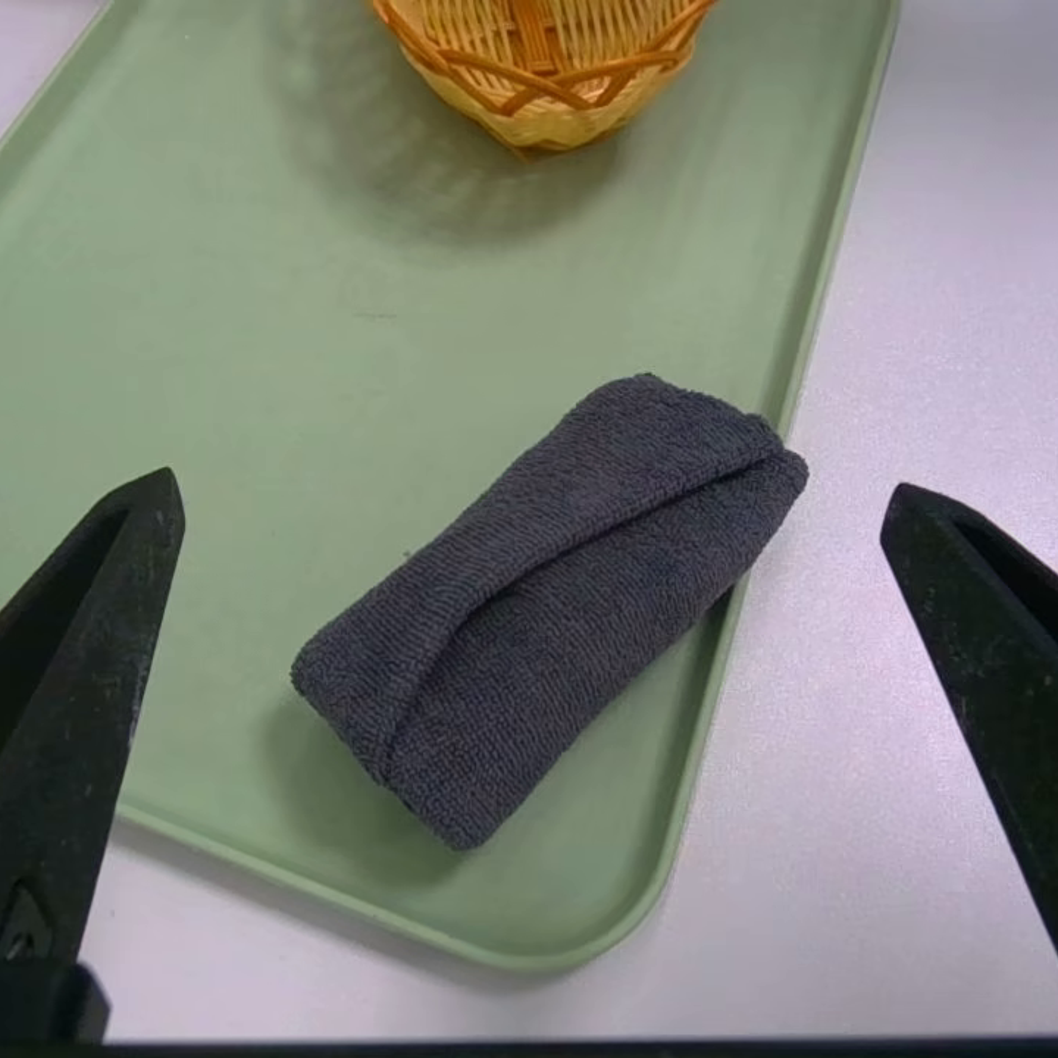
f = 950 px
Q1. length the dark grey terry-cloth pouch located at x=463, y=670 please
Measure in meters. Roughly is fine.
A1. 0.12 meters.

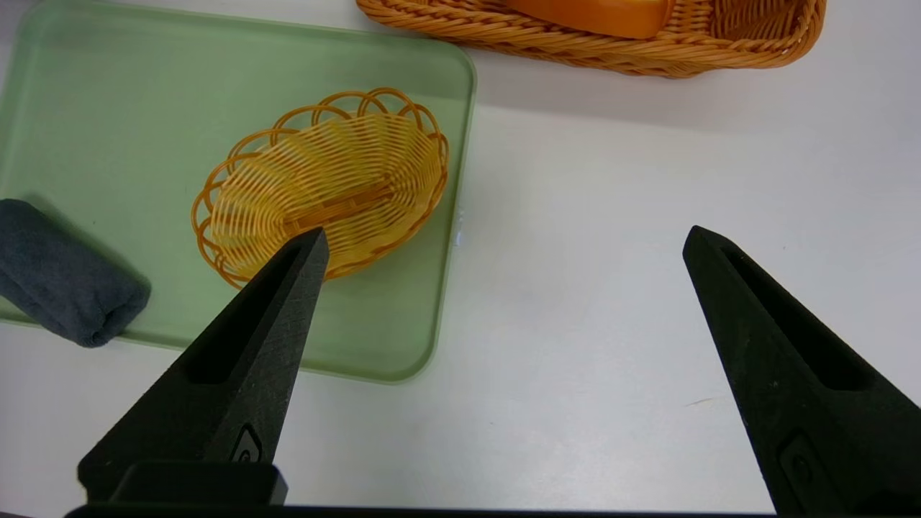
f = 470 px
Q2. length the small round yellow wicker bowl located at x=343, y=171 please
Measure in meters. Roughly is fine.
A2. 0.19 meters.

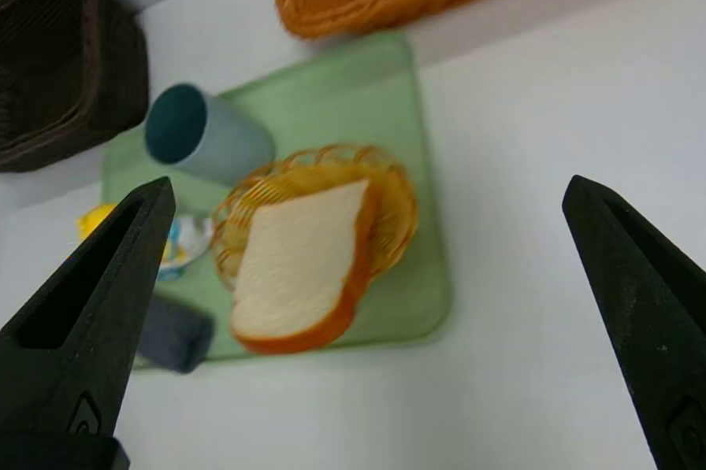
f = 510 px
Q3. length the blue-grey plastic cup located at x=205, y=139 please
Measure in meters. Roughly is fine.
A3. 0.10 meters.

